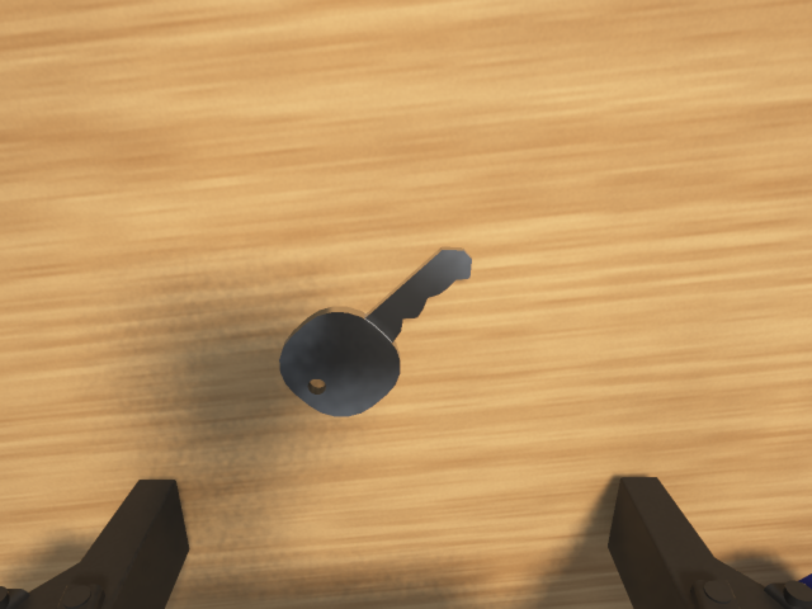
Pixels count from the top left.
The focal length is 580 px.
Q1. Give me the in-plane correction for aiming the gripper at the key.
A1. Left 0.3 inches, then up 1.9 inches.

